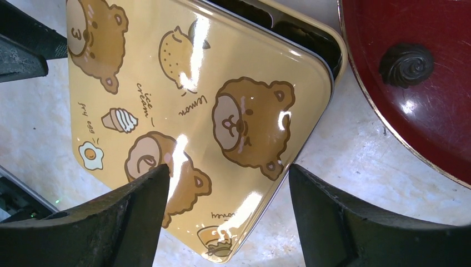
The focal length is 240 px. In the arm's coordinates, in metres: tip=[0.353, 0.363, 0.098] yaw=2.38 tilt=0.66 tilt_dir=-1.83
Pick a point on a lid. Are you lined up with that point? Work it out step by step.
Lid: at (200, 97)
Going straight down, the gripper lands at: (230, 167)
Error right in the image: about -0.017 m
Error up in the image: about 0.043 m
Image right, in the arm's axes = (cos(yaw), sin(yaw)) = (cos(2.38), sin(2.38)) = (-0.724, 0.690)
Image up, in the arm's axes = (-sin(yaw), cos(yaw)) = (-0.690, -0.724)
Move = error right * image right + error up * image up = -0.017 * (-0.724, 0.690) + 0.043 * (-0.690, -0.724) = (-0.017, -0.043) m
Goal = tip + move = (0.353, 0.363) + (-0.017, -0.043) = (0.336, 0.320) m
Length of the move = sqrt((-0.017)^2 + (-0.043)^2) = 0.046 m
Lined up (within 0.02 m)? 0.046 >= 0.02, so no
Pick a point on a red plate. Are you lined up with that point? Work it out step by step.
Red plate: at (424, 111)
Going straight down, the gripper lands at: (230, 167)
Error right in the image: about 0.118 m
Error up in the image: about 0.031 m
Image right, in the arm's axes = (cos(yaw), sin(yaw)) = (cos(2.38), sin(2.38)) = (-0.724, 0.690)
Image up, in the arm's axes = (-sin(yaw), cos(yaw)) = (-0.690, -0.724)
Move = error right * image right + error up * image up = 0.118 * (-0.724, 0.690) + 0.031 * (-0.690, -0.724) = (-0.107, 0.059) m
Goal = tip + move = (0.353, 0.363) + (-0.107, 0.059) = (0.246, 0.422) m
Length of the move = sqrt((-0.107)^2 + 0.059^2) = 0.122 m
Lined up (within 0.02 m)? 0.122 >= 0.02, so no
